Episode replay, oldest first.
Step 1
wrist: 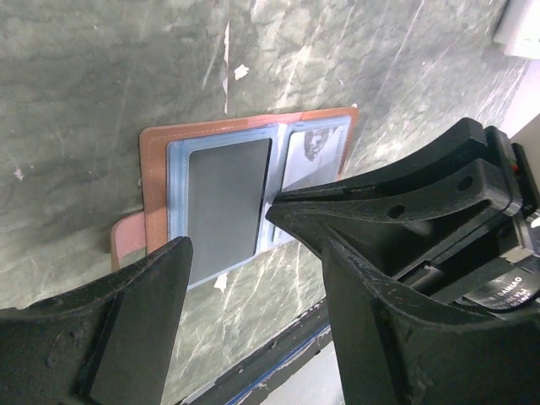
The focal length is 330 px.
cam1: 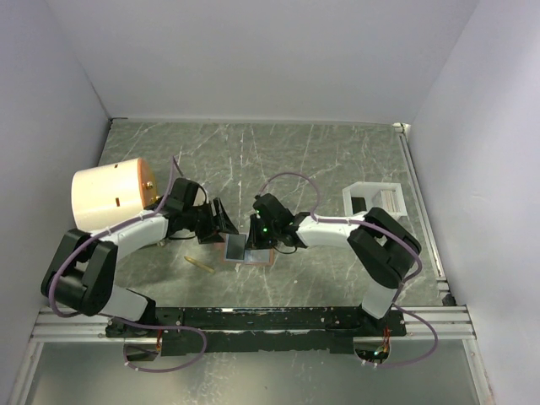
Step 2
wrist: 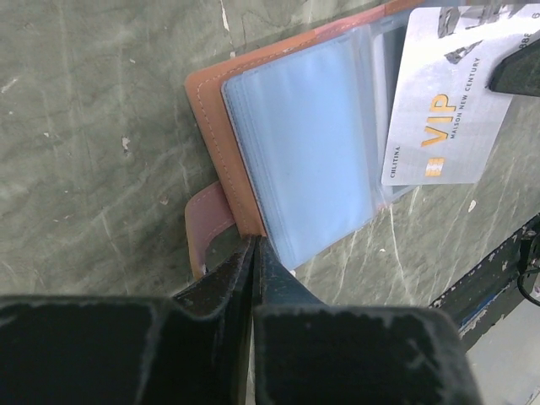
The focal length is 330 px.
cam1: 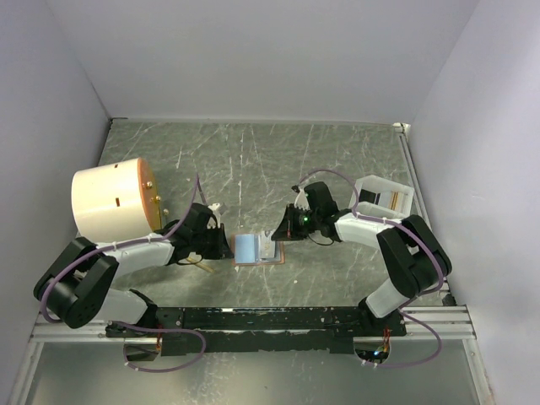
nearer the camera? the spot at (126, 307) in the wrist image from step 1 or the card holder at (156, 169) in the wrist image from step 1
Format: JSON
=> {"estimate": "spot at (126, 307) in the wrist image from step 1"}
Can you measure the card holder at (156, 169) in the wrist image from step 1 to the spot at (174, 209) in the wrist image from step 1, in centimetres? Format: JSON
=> {"estimate_cm": 2.3}
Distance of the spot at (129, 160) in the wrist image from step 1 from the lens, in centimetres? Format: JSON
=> {"estimate_cm": 14.7}
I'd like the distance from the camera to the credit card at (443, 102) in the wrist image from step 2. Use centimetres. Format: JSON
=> {"estimate_cm": 15.4}
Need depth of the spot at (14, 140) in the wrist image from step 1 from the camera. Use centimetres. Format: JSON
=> {"estimate_cm": 11.5}
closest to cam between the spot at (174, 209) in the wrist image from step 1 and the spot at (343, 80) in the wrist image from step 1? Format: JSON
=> {"estimate": "spot at (174, 209) in the wrist image from step 1"}
